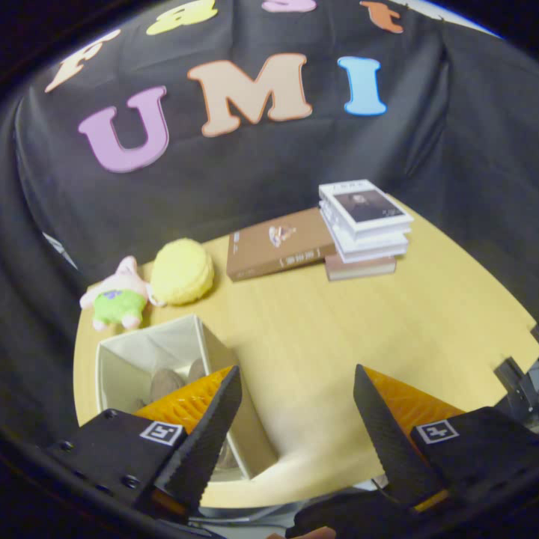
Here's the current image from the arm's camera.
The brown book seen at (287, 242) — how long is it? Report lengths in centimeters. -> 26 centimeters end to end.
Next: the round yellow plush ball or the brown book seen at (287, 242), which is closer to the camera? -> The round yellow plush ball is closer.
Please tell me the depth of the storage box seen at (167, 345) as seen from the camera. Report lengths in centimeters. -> That's 34 centimeters.
